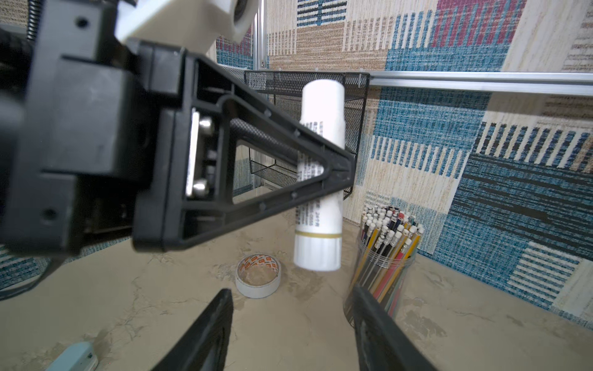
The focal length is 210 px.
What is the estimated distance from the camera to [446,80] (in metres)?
0.411

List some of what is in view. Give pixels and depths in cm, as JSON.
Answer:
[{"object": "white tape roll", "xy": [258, 276], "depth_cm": 42.8}]

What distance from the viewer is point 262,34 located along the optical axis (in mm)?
693

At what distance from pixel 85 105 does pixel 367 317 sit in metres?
0.106

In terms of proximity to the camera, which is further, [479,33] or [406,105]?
[406,105]

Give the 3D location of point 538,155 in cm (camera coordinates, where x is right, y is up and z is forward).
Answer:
(46.1, 4.9, 39.1)

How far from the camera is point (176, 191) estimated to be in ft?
0.220

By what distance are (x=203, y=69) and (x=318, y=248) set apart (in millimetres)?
84

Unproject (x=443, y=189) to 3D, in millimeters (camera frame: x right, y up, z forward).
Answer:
(359, -16, 498)

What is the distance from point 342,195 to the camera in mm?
106

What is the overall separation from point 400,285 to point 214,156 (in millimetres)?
327

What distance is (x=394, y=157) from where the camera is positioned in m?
0.550

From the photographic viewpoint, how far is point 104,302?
358 millimetres

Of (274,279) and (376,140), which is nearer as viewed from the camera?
(274,279)

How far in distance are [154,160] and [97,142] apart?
0.056 feet

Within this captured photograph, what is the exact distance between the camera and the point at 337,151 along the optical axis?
0.098 meters

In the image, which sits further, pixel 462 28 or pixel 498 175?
pixel 498 175

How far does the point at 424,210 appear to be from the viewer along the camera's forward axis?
0.533 meters
